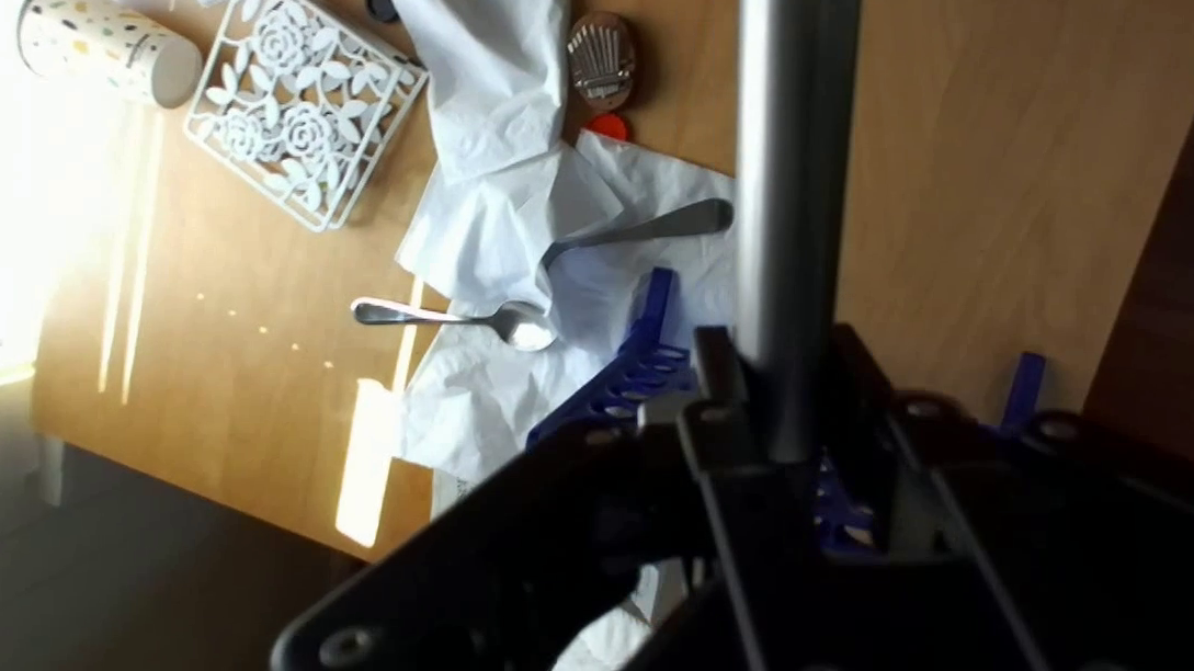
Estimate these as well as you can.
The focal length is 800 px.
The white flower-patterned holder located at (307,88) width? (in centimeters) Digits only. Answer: 15.7
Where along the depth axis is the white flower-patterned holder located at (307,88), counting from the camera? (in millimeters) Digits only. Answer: 629
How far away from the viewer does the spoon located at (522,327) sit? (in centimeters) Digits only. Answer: 63.4
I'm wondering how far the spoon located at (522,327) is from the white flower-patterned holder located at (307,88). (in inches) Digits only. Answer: 9.9
